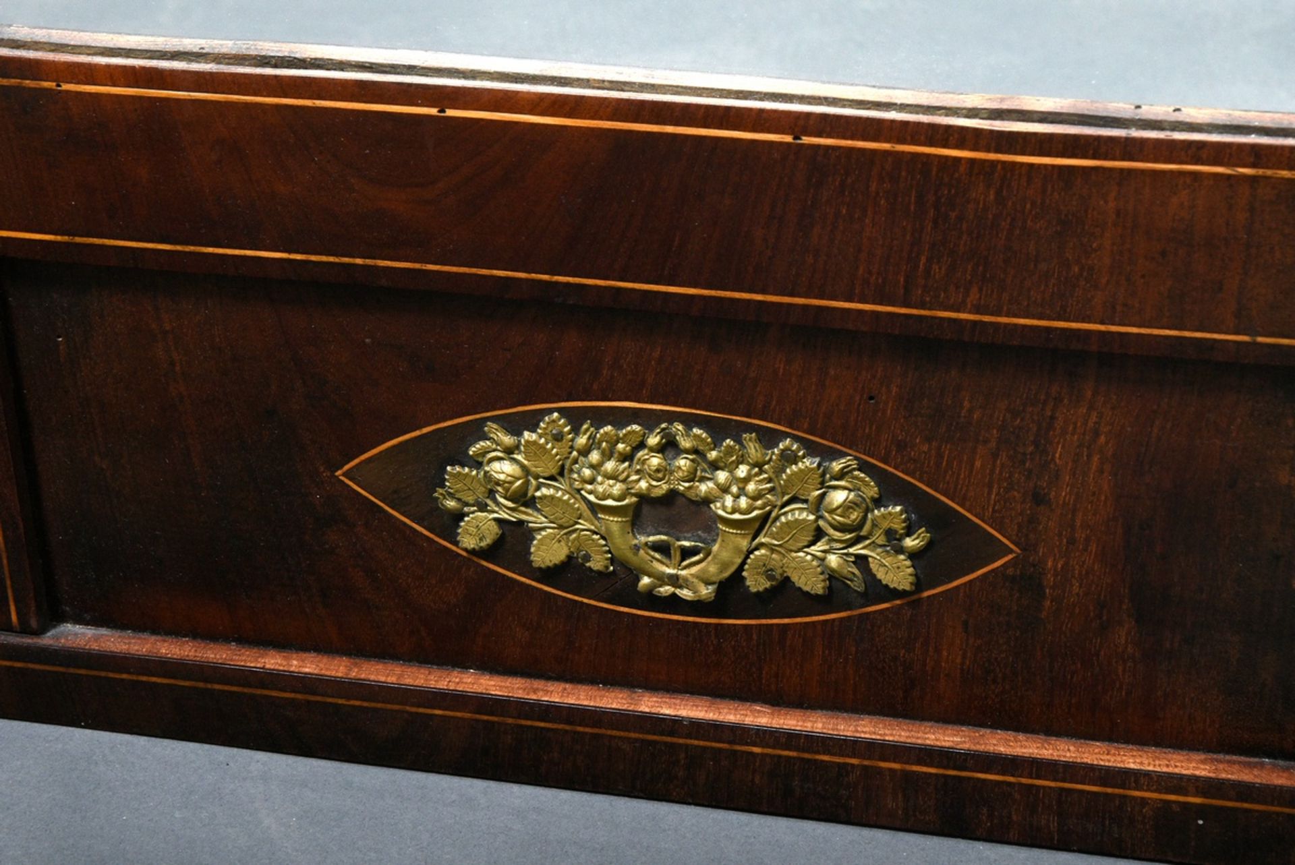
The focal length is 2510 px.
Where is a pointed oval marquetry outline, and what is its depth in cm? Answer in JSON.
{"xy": [689, 505], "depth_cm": 75.6}
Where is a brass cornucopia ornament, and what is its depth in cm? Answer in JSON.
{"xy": [693, 466], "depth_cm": 74.9}
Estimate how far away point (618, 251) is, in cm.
72.0
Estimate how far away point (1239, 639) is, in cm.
73.9
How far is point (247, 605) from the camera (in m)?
0.802
